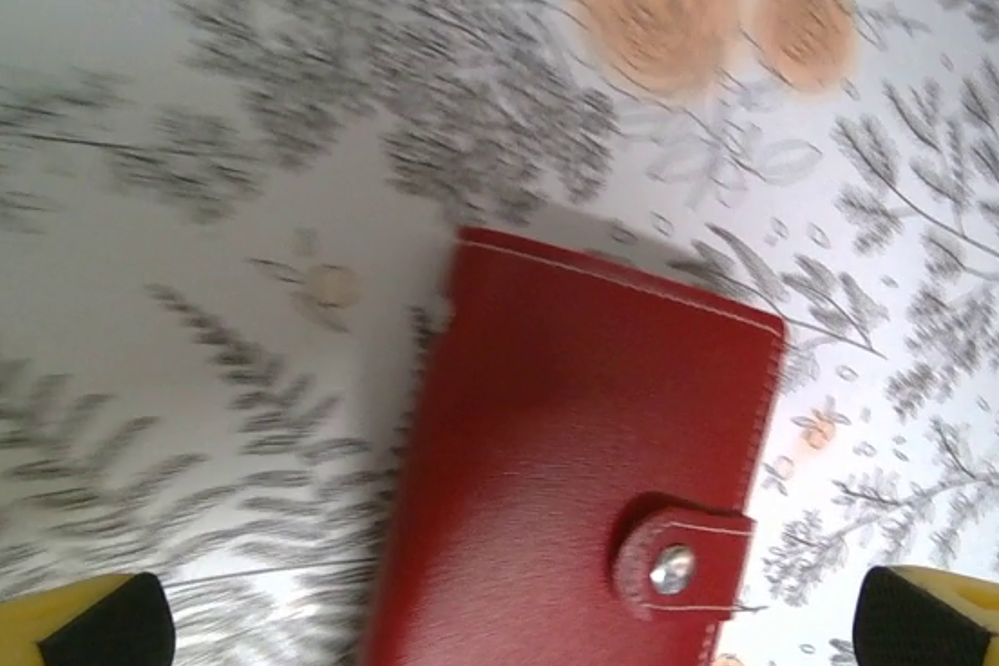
What lateral offset do the fingertips have to make up to be aligned with the card holder at (572, 529)?
With respect to the gripper tips, the lateral displacement of the card holder at (572, 529) is 1.2 centimeters to the right.
How much further along its pointing direction must the tool tip go to reach the level of the card holder at (572, 529)?
For the fingertips to be even with the card holder at (572, 529), the arm must advance 3.1 centimeters.
